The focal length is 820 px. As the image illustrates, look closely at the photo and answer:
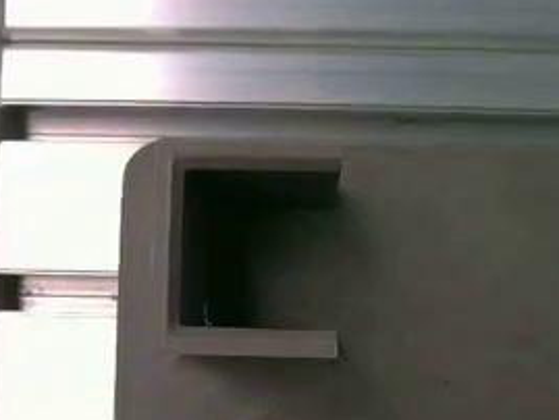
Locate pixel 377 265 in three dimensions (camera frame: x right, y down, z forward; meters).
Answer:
(0.022, 0.012, 0.182)

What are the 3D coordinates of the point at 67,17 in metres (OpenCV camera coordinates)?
(-0.050, -0.045, 0.201)

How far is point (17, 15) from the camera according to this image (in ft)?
0.661

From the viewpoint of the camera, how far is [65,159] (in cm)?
19.5

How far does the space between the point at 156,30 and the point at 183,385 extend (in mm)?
84

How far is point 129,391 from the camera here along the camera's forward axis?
7.08 inches

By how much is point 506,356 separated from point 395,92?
66 mm

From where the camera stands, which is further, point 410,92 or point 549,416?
point 410,92

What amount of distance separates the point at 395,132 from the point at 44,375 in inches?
3.91

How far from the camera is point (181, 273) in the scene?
14.6 centimetres

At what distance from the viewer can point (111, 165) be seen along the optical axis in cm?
19.5

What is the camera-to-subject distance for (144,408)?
179 millimetres

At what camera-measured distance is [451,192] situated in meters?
0.184

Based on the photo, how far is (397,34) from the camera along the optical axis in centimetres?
19.9

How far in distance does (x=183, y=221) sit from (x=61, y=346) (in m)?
0.060

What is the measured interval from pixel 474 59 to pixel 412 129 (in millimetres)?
22

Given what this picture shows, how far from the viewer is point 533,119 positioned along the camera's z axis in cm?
19.4

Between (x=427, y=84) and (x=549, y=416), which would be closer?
(x=549, y=416)

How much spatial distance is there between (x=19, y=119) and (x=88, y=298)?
1.81 inches

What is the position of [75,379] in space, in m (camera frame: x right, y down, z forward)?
(-0.047, 0.039, 0.187)
